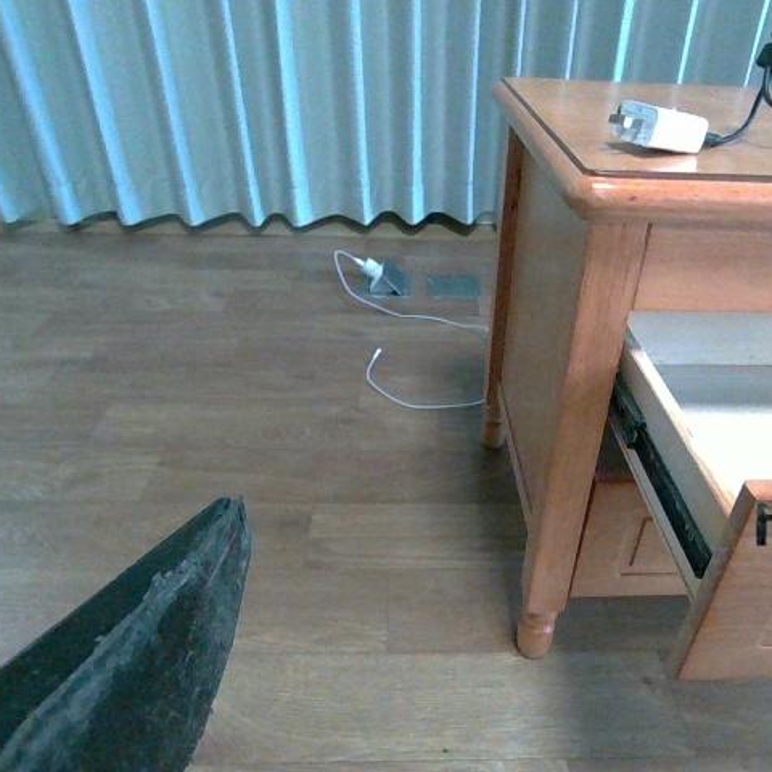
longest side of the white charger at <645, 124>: 6.4 centimeters
